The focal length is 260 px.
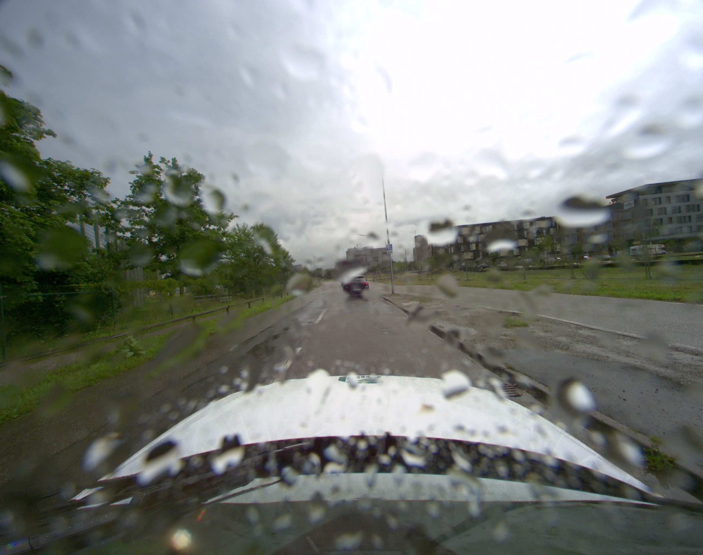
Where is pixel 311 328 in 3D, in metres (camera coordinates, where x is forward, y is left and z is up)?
(7.32, 1.25, -1.44)

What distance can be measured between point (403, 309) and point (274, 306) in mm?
8086

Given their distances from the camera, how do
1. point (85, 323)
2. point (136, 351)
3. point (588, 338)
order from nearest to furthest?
point (588, 338) → point (136, 351) → point (85, 323)

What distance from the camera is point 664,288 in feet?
27.5

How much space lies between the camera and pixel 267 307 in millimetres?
14303

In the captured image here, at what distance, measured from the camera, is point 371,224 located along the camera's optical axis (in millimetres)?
18350

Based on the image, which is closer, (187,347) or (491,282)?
(187,347)

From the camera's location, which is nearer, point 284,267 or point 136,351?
point 136,351

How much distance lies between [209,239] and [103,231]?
20.0ft

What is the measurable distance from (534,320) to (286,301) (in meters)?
15.7

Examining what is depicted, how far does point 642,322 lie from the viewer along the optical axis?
5109 mm

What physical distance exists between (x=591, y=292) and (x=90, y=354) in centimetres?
1457

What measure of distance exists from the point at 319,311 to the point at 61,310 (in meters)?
9.18

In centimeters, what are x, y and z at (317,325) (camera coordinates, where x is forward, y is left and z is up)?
(787, 117, -148)

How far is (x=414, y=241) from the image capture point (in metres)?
18.2

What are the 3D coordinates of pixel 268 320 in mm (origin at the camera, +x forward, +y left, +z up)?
(9634, 3226, -1633)

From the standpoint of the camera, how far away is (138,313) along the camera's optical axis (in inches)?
747

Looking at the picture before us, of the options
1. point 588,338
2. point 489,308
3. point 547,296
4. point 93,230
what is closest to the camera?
point 588,338

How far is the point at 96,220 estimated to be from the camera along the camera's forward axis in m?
12.3

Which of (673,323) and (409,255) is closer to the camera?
(673,323)

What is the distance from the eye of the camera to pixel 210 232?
16.4 m

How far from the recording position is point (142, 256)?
19.8m

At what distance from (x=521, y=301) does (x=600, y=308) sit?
256 cm
